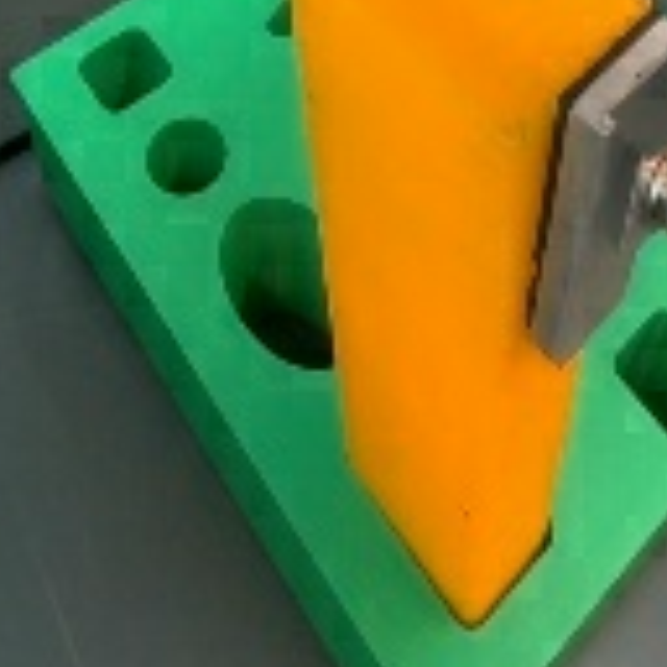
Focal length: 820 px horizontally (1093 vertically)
I need the actual distance from the spot at pixel (x=591, y=351) to the spot at pixel (x=59, y=554), not the on-screen one. Roughly is fine.
The distance is about 0.18 m.
When you look at this picture and think about how far things are from the camera, which would you say is nearer, the spot at pixel (x=414, y=607) or the spot at pixel (x=294, y=153)?
The spot at pixel (x=414, y=607) is nearer.
From the camera's point of view, which is nearer: the spot at pixel (x=429, y=7) or the spot at pixel (x=591, y=351)?
It looks like the spot at pixel (x=429, y=7) is nearer.
